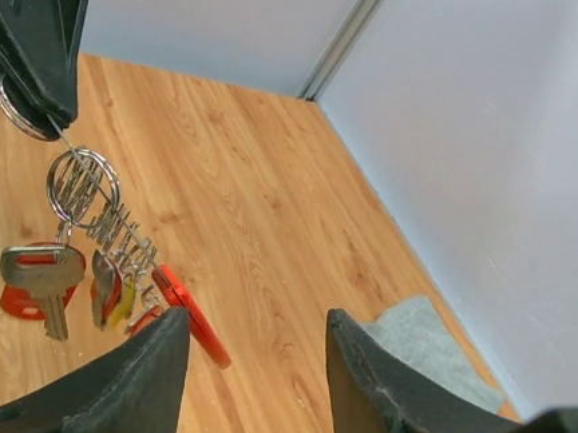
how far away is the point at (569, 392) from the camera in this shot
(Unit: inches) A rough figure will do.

27 inches.

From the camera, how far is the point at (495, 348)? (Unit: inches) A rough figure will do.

31 inches.

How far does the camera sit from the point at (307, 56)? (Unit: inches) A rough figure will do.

41 inches.

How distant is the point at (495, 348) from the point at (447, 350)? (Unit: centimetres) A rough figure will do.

13 centimetres.

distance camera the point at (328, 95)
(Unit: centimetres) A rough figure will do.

108 centimetres.

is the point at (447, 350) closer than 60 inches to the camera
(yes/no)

Yes.

